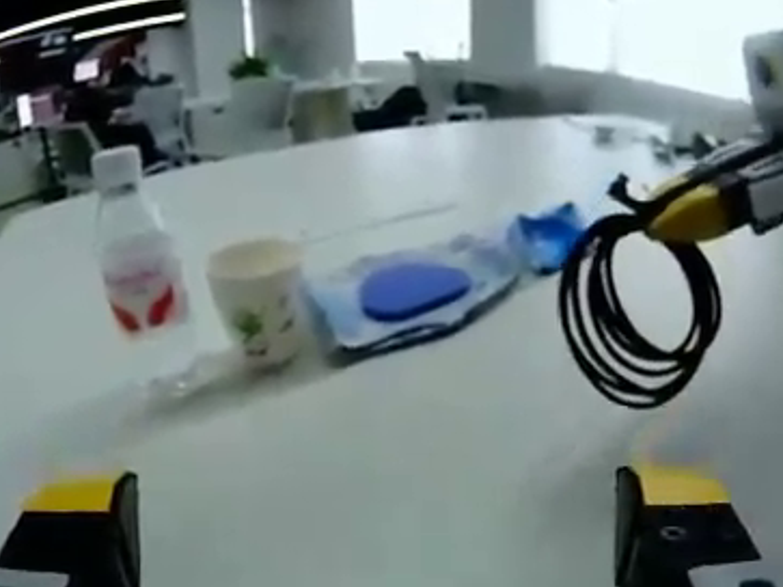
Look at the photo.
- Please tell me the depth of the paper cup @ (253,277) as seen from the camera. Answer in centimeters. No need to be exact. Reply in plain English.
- The paper cup @ (253,277) sits 29 centimeters from the camera.
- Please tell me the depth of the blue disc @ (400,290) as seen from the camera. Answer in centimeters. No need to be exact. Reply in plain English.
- The blue disc @ (400,290) sits 41 centimeters from the camera.
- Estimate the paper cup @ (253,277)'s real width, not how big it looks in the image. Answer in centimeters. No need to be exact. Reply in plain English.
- To fit around the paper cup @ (253,277), the fingers should spread 6 centimeters.
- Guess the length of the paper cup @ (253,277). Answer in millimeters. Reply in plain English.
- The length of the paper cup @ (253,277) is about 95 millimeters.
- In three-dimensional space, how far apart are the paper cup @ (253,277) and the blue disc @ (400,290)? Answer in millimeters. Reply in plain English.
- The real-world distance between the paper cup @ (253,277) and the blue disc @ (400,290) is approximately 156 millimeters.
